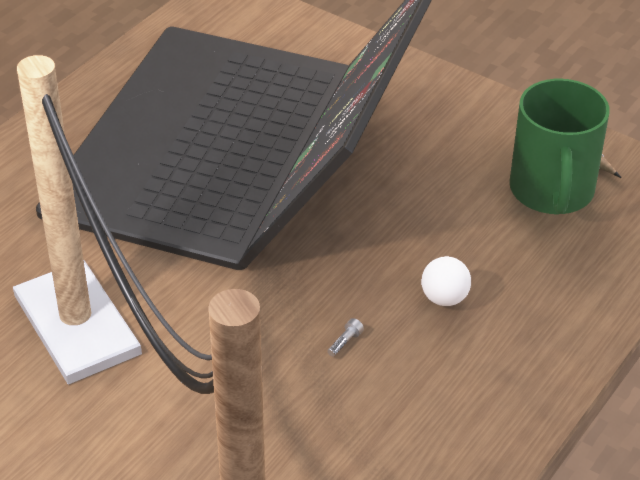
Compute the norm of the vector from pixel x=223, y=244 to the laptop near x=230, y=138. I need it in m. Format: JSON

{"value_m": 0.15}

What distance separates the ball near x=446, y=281 from the camera, in m? Format: JSON

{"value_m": 1.25}

depth from camera for the bolt near x=350, y=332
I need it in m. Format: JSON

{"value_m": 1.24}

Tell me the distance between pixel x=272, y=203 and the ball near x=446, y=281. I need it in m. Format: JSON

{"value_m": 0.19}

Report the point-to-point distance between the bolt near x=350, y=332 and the mug near x=555, y=156. I need it in m. Format: JSON

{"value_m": 0.25}

How far is the laptop near x=230, y=138 from where the picture was taken, in m? Format: JSON

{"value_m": 1.42}

Tell me which of pixel x=223, y=244 and pixel x=551, y=67 sits nearer to the lens. Format: JSON

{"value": "pixel x=223, y=244"}

